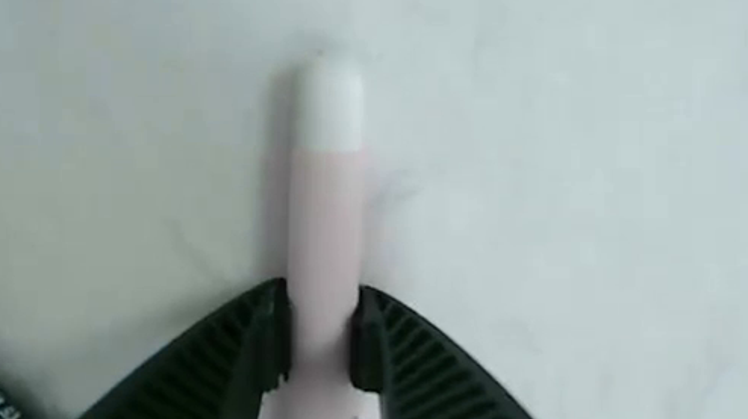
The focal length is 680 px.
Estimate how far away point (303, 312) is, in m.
0.120
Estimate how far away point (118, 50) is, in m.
0.113
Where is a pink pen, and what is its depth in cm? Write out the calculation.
Position in the image: (326, 201)
Opposite edges: (292, 305), (354, 307)
Size in pixels = √((354 - 292)² + (307 - 305)²) = 62 px
Physical size ≈ 1.1 cm
Depth = focal length × physical size / size in pixels = 680 × 1.1 / 62 = 12.1 cm
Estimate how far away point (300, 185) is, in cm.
11.9
